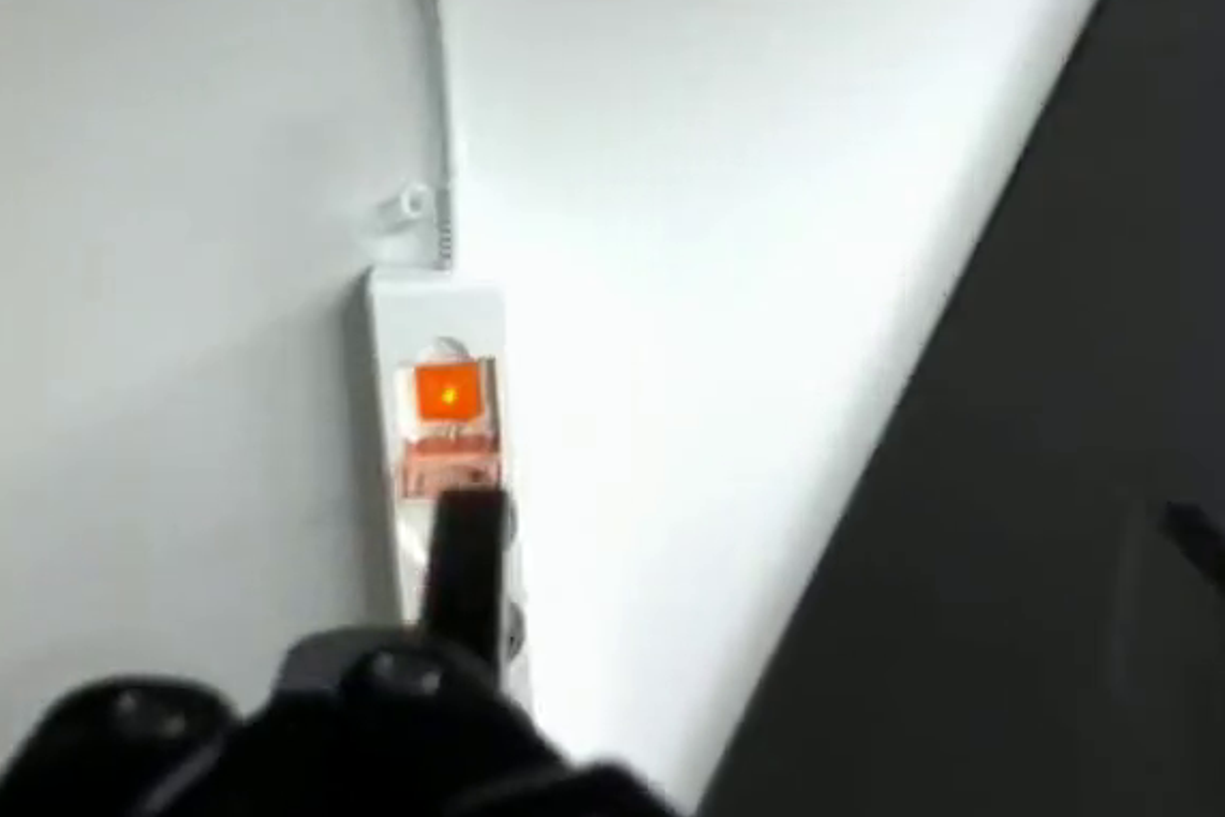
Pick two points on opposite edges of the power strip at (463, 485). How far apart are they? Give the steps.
Physical span: about 4.7 cm
Edge pixels: (381, 492), (516, 481)
Apparent span = sqrt((516 - 381)^2 + (492 - 481)^2) = 135 px
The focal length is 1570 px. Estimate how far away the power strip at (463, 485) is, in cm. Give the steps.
Depth = focal length * physical span / apparent span = 1570 * 4.7 / 135 = 54.7 cm
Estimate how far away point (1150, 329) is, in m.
0.562
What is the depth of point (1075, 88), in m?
0.532
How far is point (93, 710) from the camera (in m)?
0.113
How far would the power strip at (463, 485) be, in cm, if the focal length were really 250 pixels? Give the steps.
Depth = focal length * physical span / apparent span = 250 * 4.7 / 135 = 8.7 cm
